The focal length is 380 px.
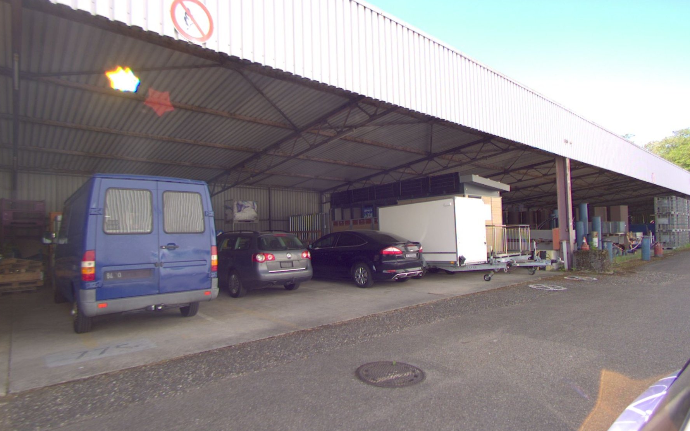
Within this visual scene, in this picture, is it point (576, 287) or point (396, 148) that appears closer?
point (576, 287)

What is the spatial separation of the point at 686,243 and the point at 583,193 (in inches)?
533

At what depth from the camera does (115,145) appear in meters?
13.4

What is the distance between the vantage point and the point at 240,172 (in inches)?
734

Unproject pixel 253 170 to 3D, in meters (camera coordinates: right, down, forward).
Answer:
(-4.39, -2.05, 18.22)

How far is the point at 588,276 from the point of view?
1164 cm

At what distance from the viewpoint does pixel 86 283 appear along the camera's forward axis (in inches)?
196

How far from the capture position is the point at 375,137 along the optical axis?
15440 millimetres

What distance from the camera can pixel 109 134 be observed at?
40.4 ft

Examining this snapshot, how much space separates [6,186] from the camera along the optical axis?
1436cm

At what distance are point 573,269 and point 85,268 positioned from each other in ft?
46.0

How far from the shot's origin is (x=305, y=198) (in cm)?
2373

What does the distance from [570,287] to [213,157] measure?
43.6ft

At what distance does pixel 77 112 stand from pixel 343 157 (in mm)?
10362

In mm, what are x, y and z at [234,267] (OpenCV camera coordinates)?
(-2625, 1188, 8995)

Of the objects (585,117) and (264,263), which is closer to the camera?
(264,263)

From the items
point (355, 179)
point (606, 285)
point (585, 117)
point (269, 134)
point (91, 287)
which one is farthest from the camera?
point (355, 179)

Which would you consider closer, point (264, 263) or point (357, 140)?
point (264, 263)

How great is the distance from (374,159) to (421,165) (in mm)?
3545

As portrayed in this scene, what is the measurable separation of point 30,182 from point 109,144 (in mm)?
4669

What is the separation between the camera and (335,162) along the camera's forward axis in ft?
60.0

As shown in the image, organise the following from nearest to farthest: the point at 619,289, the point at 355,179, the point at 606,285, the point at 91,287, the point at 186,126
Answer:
the point at 91,287 → the point at 619,289 → the point at 606,285 → the point at 186,126 → the point at 355,179

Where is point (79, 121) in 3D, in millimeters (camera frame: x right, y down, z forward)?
(-7876, -2693, 11110)
